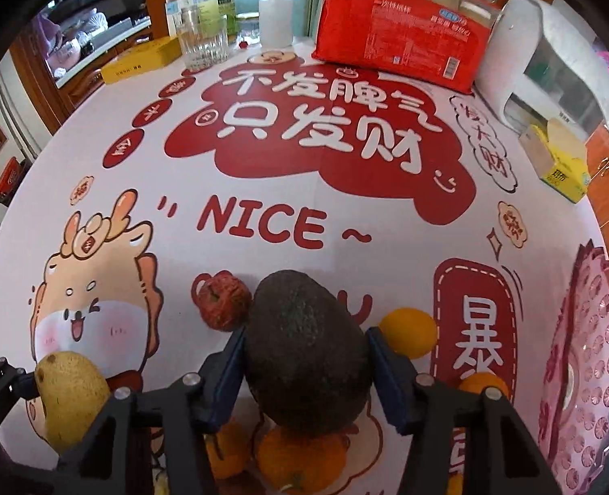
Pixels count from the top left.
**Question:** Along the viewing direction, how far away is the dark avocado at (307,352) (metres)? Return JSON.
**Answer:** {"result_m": 0.086}

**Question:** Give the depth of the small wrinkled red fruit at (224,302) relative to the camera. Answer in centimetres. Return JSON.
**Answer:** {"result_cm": 12.1}

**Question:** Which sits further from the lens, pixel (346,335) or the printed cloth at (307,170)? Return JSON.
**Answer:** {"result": "printed cloth at (307,170)"}

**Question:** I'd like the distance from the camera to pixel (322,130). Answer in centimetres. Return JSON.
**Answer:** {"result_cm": 22.1}

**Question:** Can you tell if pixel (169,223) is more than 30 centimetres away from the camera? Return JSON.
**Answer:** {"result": false}

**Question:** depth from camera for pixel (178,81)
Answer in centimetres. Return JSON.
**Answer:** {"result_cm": 27.9}

